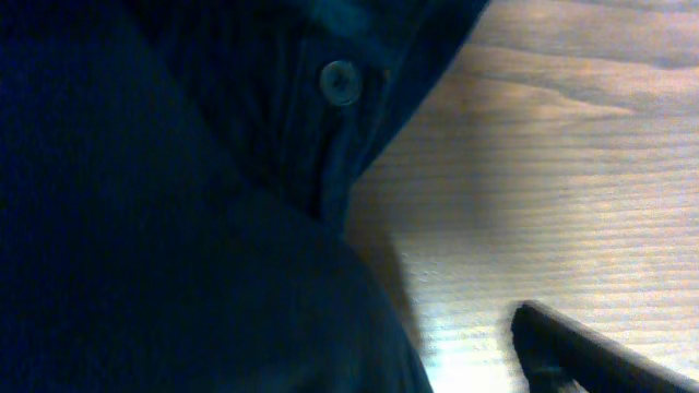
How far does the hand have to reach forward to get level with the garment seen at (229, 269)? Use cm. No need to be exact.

about 3 centimetres

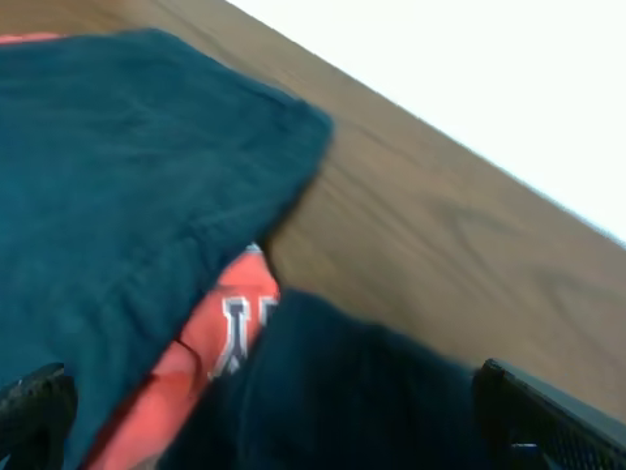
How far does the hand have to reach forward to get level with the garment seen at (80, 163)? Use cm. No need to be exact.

about 15 centimetres

